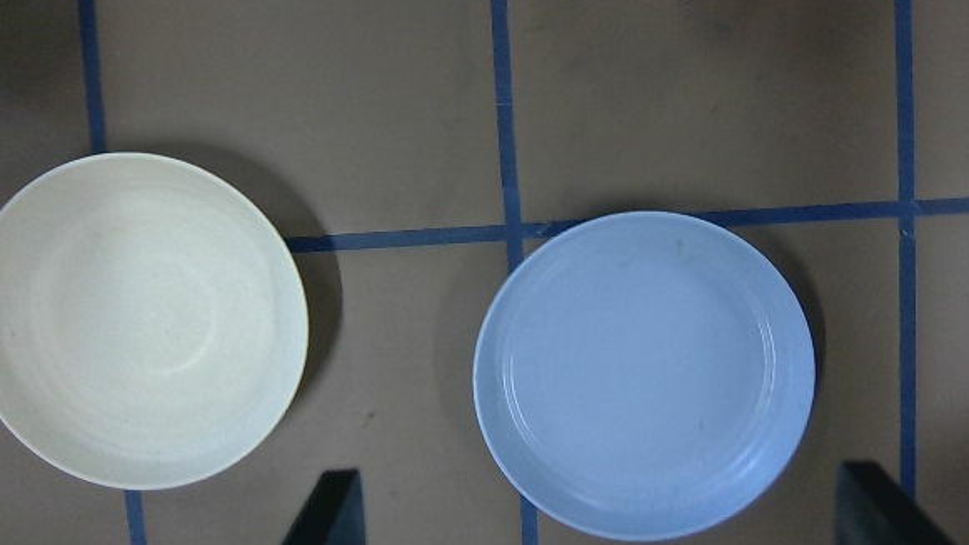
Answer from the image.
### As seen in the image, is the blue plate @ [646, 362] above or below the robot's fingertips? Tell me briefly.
In the image, the blue plate @ [646, 362] is above the robot's fingertips.

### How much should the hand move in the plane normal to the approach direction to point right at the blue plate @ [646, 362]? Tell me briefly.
Move the gripper 54 mm right and 70 mm down.

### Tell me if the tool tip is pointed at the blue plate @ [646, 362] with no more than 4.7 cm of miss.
No.

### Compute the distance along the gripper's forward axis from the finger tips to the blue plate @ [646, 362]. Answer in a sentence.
Counting only the direction the gripper points, the blue plate @ [646, 362] is ahead of the jaw tips by 312 mm.

